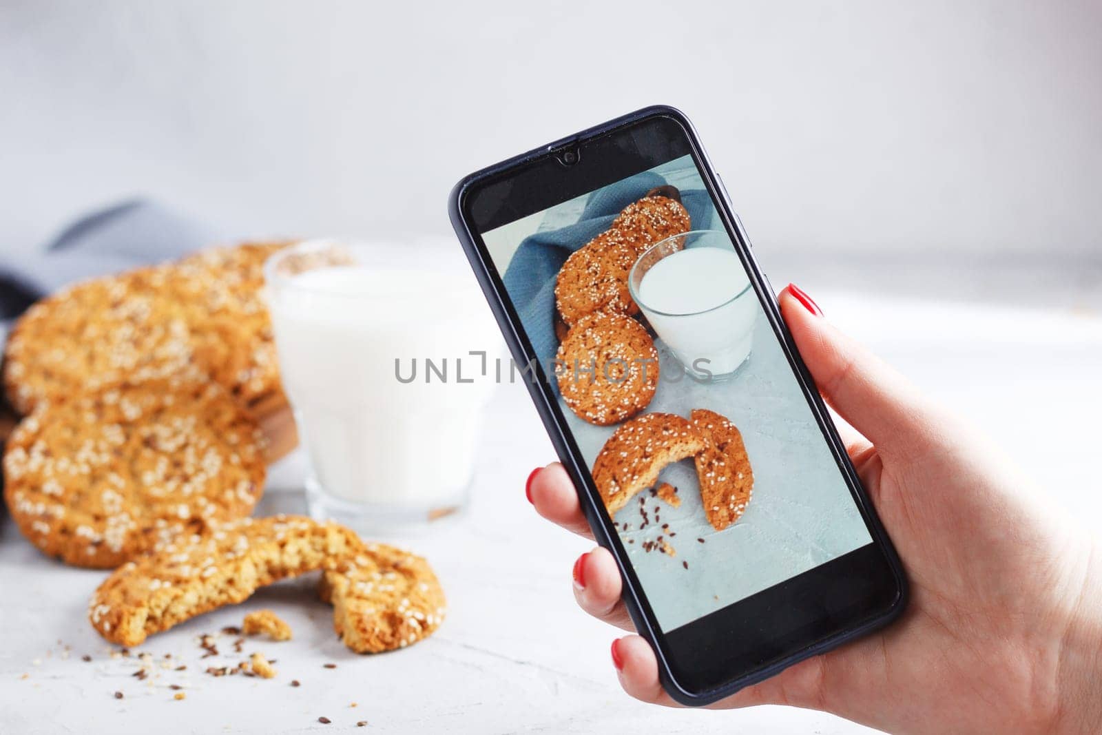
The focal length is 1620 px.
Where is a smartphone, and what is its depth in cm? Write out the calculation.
Position in the image: (679, 401)
Edge pixels: (556, 141), (802, 657)
Apparent span = sqrt((802 - 556)^2 + (657 - 141)^2) = 572 px
Actual span: about 14.8 cm
Depth = focal length * actual span / apparent span = 1620 * 14.8 / 572 = 41.9 cm
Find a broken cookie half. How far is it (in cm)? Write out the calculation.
Position in the image: (264, 558)
Edge pixels: (105, 582), (439, 582)
Apparent span = 439 - 105 = 334 px
Actual span: about 9.9 cm
Depth = focal length * actual span / apparent span = 1620 * 9.9 / 334 = 48.0 cm
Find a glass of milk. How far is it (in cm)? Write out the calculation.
Position in the image: (383, 377)
Edge pixels: (359, 244), (408, 529)
Apparent span = sqrt((408 - 359)^2 + (529 - 244)^2) = 289 px
Actual span: about 9.6 cm
Depth = focal length * actual span / apparent span = 1620 * 9.6 / 289 = 53.8 cm
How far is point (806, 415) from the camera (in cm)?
42.4
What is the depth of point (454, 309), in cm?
52.8
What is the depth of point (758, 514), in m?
0.415
